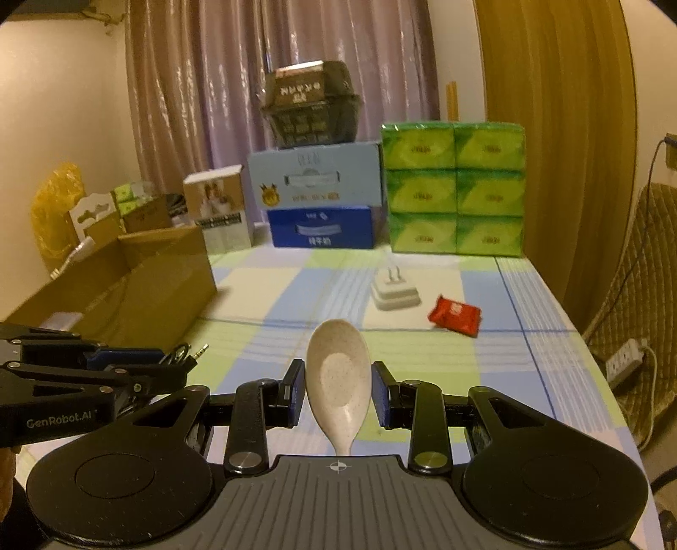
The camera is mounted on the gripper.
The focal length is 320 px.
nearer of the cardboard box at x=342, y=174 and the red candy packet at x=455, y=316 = red candy packet
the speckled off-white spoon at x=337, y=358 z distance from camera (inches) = 6
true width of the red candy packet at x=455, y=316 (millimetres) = 38
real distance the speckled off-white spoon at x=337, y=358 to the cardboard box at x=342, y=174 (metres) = 0.50
